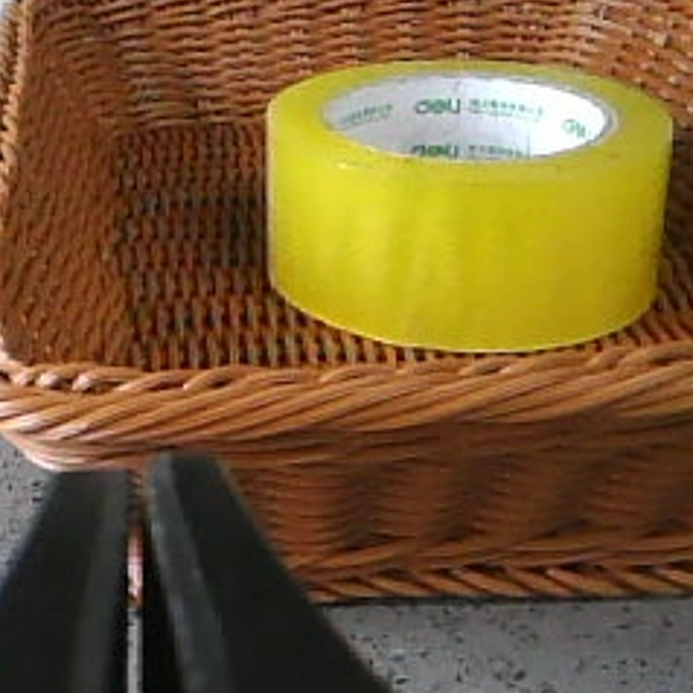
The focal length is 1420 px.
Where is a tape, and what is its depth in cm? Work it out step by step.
Pixel: (461, 202)
Endpoints: (269, 206), (662, 206)
Size in pixels = 662 - 269 = 393 px
Real size ≈ 10.4 cm
Distance = focal length · real size / size in pixels = 1420 · 10.4 / 393 = 37.6 cm
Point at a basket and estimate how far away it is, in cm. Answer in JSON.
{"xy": [615, 449], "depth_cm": 26.4}
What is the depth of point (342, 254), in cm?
38.1
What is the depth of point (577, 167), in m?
0.361
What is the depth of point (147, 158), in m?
0.526
